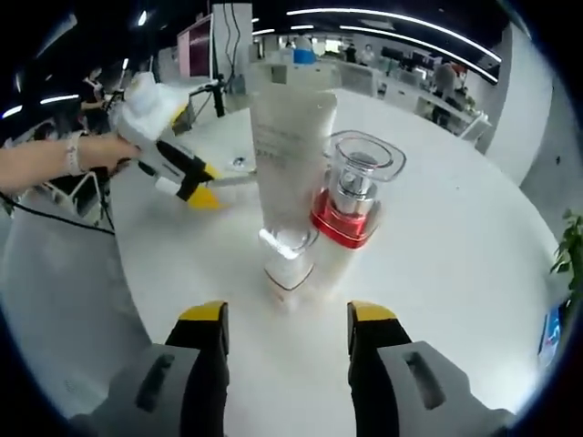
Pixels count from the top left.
the spot at pixel column 318, row 237 camera depth: 11.1 cm.
larger camera distance the spot at pixel column 237, row 66 or the spot at pixel column 157, row 278: The spot at pixel column 237, row 66.
dist the spot at pixel column 281, row 182 to the spot at pixel column 180, row 277: 18.6 cm.
distance from camera to the spot at pixel column 335, row 166: 9.2 cm.
